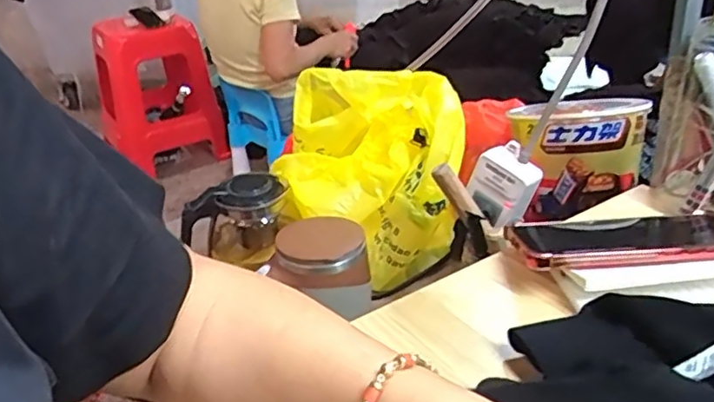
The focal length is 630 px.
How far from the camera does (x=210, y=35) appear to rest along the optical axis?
5.761 feet

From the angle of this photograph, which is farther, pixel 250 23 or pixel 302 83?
pixel 250 23

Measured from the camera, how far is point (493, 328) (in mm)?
419

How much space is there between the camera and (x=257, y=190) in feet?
2.386

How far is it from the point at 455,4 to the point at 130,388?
268.9 centimetres

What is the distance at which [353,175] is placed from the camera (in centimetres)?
72.6

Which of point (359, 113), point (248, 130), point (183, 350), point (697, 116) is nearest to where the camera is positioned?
point (183, 350)

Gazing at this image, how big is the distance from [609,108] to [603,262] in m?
0.281

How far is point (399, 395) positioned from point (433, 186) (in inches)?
17.23

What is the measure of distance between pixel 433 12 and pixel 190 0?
1.057m

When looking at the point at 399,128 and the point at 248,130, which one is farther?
the point at 248,130

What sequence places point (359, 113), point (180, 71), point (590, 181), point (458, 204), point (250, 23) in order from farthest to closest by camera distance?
point (180, 71)
point (250, 23)
point (359, 113)
point (590, 181)
point (458, 204)

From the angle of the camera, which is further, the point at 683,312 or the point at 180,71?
the point at 180,71

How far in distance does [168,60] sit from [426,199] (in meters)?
1.846

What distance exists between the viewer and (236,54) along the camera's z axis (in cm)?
169.8

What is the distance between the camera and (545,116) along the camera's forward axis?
2.163 feet

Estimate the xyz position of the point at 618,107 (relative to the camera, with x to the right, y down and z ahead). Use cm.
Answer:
(27.2, -9.7, 67.1)

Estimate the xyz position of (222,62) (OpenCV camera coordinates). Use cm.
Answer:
(-37.9, -39.0, 176.3)

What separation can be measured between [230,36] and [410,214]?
3.911ft

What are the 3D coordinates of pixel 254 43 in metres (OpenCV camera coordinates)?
(-0.271, -0.411, 1.648)

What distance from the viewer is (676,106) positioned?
530 mm

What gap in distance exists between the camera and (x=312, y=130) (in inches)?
30.38

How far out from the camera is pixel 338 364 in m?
0.263
